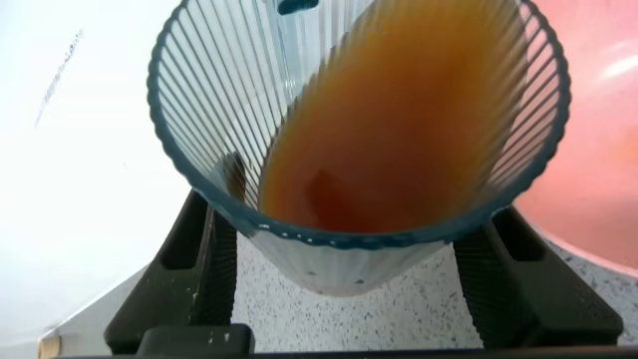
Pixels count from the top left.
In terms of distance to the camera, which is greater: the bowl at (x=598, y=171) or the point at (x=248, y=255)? The point at (x=248, y=255)
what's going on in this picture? a clear ribbed cup with some orange-brown stuff in it sits between two black gripper fingers over a speckled surface, with part of a pink item off to the right.
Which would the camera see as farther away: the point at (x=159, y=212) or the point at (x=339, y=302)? The point at (x=159, y=212)
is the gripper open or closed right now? it's open, with its fingers spread apart around the container.
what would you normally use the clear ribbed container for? holding drinks or food
